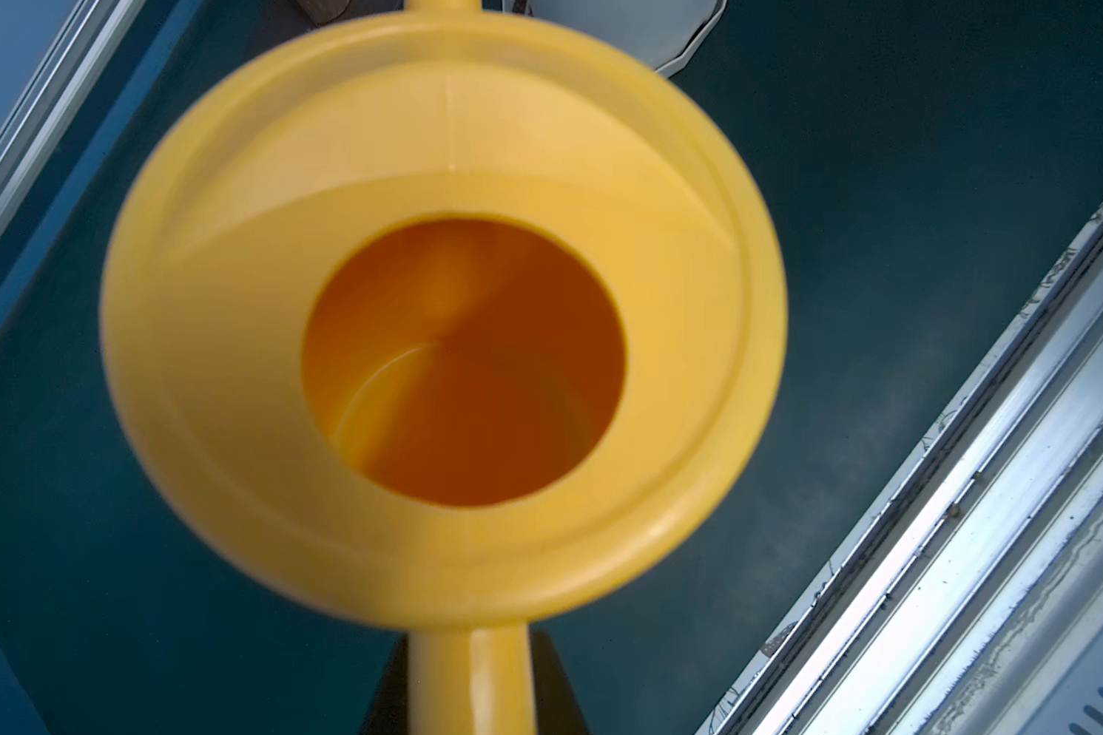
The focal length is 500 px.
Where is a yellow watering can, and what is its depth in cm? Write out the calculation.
Location: (470, 162)
Edge pixels: (191, 110), (707, 514)
Apparent size = sqrt((707 - 191)^2 + (514 - 110)^2) = 655 px
Real size: about 8.1 cm
Distance from the camera = focal length * real size / apparent size = 500 * 8.1 / 655 = 6.2 cm
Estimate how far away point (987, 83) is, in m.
0.31
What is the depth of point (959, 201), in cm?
30.1
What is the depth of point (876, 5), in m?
0.33
